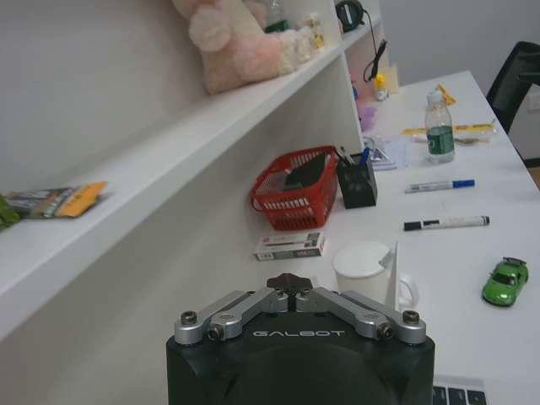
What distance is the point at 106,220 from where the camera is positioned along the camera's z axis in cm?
19.3

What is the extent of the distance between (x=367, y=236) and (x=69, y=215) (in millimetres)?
574

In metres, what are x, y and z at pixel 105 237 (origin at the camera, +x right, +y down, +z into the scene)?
(-0.095, 0.017, 0.191)

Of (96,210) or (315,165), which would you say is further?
(315,165)

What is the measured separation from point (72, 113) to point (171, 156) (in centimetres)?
24.6

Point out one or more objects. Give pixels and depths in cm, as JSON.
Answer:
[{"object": "pens", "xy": [445, 224], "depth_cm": 61.8}]

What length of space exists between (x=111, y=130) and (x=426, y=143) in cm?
84.9

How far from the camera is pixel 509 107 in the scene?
44.94 inches

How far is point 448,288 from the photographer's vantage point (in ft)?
1.635

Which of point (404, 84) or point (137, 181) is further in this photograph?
point (404, 84)

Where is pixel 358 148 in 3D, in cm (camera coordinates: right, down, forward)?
(22.7, -15.2, 86.4)

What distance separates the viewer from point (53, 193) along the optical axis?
0.254 m

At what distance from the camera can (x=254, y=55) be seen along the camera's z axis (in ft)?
1.764

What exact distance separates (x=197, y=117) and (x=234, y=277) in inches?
14.92

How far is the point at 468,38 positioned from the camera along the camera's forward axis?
1.769m

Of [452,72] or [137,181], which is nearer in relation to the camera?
[137,181]

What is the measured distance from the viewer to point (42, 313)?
376 millimetres

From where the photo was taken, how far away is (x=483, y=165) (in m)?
0.769
